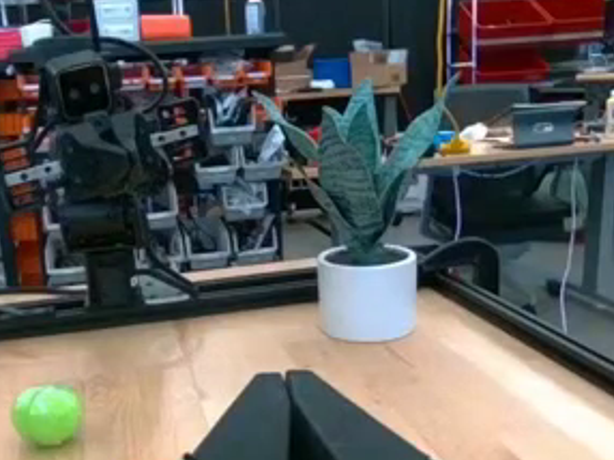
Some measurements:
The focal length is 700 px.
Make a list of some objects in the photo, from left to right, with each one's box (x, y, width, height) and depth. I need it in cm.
potted snake plant: [258, 82, 186, 260], 64.7 cm
black office chair: [421, 84, 148, 226], 307.1 cm
red storage bin: [459, 47, 91, 37], 459.8 cm

